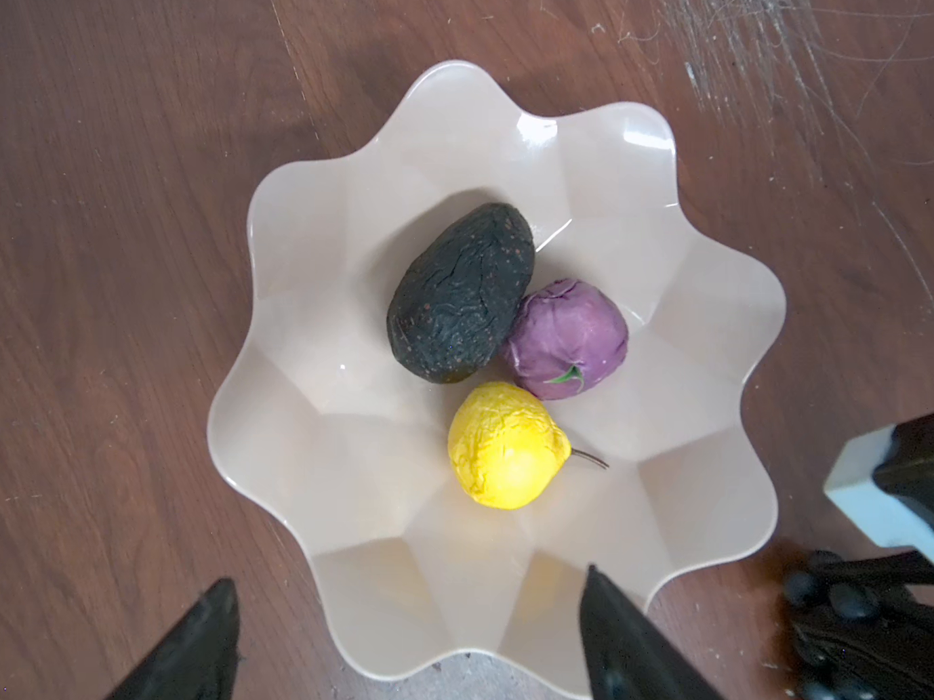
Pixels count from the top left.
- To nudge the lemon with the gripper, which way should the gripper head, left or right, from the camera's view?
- right
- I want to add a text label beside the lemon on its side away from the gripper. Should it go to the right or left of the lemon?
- right
